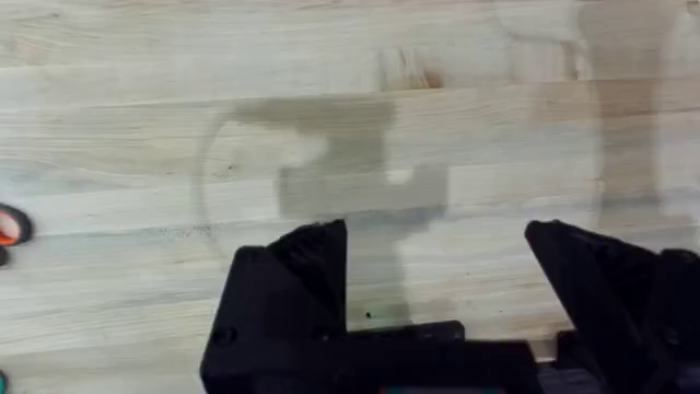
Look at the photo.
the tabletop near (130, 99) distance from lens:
43.7 centimetres
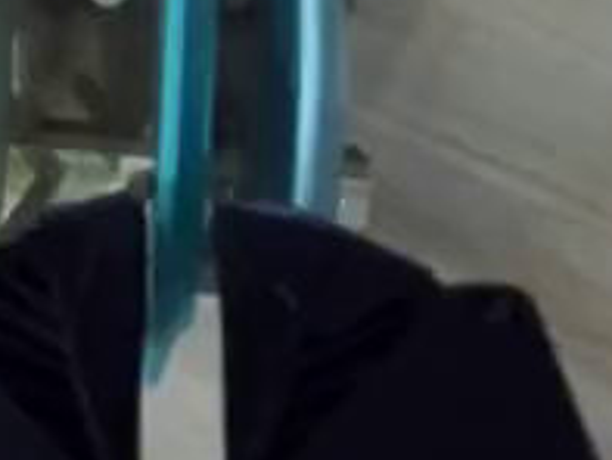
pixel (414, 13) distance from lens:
31.0 centimetres
